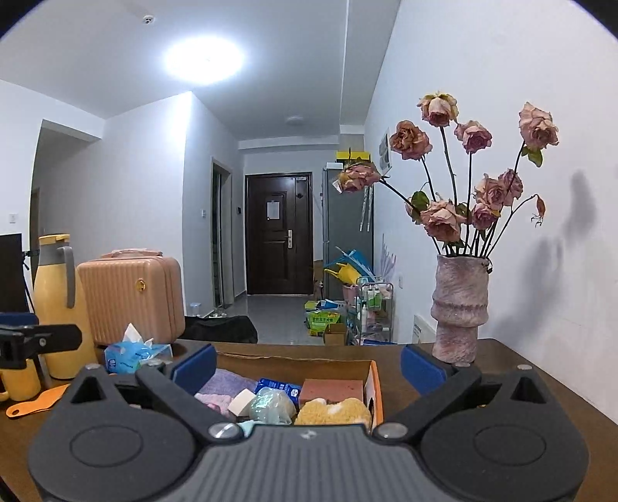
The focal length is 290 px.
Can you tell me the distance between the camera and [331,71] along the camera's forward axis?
232.4 centimetres

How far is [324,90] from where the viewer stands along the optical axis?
2.74 meters

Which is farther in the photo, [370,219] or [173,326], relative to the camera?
[370,219]

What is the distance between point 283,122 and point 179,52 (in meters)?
2.14

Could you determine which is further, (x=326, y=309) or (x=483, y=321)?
(x=326, y=309)

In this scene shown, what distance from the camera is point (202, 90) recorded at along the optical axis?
2519mm

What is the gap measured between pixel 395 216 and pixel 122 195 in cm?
287.2

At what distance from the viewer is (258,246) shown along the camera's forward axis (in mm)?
4902

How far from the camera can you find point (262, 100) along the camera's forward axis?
296.7 centimetres

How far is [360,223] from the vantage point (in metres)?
3.07

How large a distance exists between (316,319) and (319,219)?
2.33 metres

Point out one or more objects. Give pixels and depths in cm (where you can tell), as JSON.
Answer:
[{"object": "yellow plush", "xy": [334, 411], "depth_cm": 33.7}, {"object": "brick-red sponge block", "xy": [332, 388], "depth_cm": 44.2}, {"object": "orange scraper", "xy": [39, 400]}]

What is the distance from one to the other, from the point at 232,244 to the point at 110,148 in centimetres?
237.1

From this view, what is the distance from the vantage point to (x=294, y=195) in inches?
187.69

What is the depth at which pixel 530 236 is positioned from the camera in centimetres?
54.1

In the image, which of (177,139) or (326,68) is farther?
(177,139)

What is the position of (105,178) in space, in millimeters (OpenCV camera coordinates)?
(-2452, -1198, 2638)

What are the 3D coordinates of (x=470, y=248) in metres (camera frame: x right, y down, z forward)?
(0.323, -0.062, 0.514)
